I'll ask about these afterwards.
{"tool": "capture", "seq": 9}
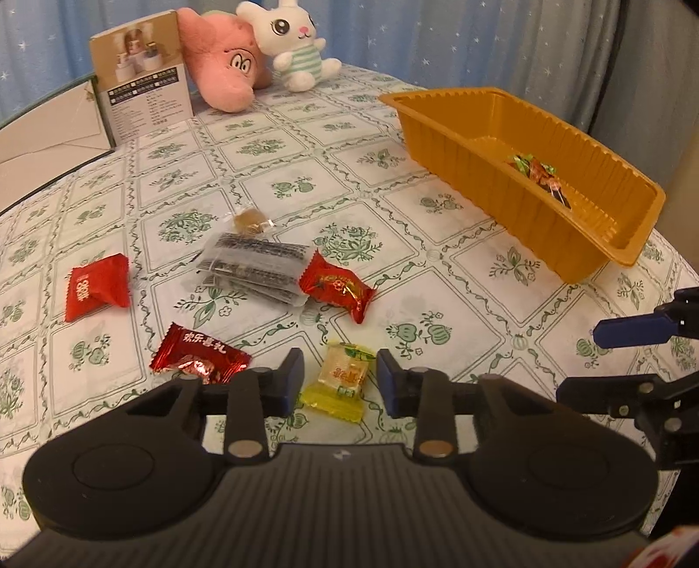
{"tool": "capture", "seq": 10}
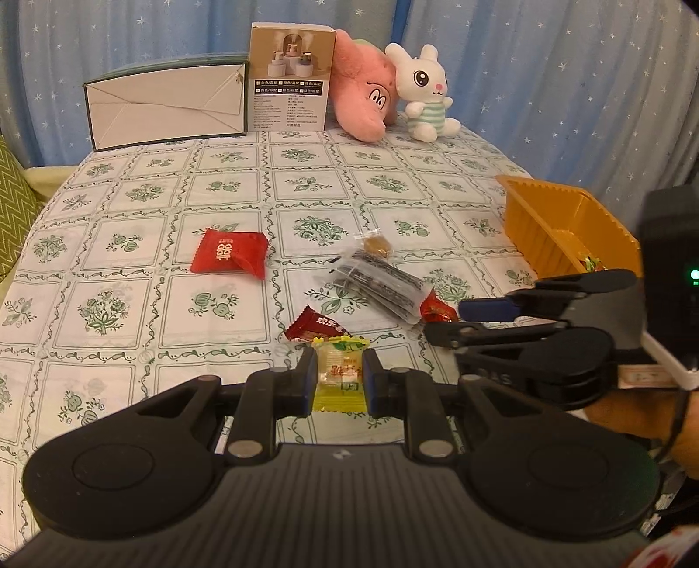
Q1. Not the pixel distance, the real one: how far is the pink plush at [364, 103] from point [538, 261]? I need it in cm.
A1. 36.3 cm

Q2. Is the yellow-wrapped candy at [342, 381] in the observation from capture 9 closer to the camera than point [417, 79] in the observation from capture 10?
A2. yes

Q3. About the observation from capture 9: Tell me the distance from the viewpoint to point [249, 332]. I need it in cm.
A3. 18.8 cm

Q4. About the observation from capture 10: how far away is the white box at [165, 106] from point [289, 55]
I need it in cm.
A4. 20.6 cm

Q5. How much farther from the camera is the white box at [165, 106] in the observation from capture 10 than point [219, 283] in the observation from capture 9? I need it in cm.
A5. 19.7 cm

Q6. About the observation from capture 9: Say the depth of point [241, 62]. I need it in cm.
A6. 41.1 cm

